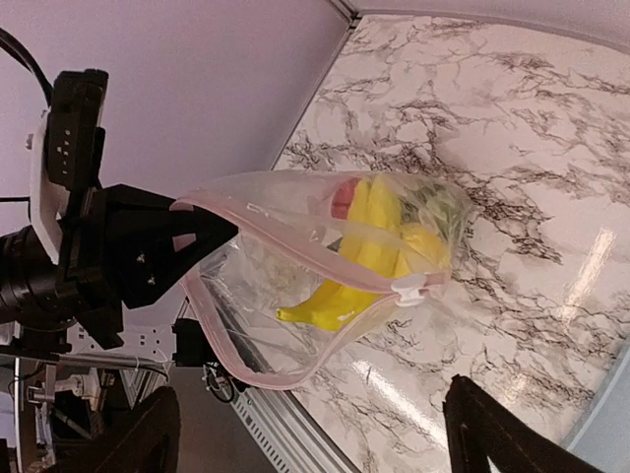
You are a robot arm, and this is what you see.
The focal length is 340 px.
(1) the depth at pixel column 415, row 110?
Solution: about 50.0 cm
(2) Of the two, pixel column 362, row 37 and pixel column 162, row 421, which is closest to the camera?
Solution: pixel column 162, row 421
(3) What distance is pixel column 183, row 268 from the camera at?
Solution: about 20.3 cm
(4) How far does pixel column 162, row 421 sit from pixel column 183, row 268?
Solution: about 13.0 cm
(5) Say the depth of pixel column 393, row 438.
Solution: about 39.1 cm
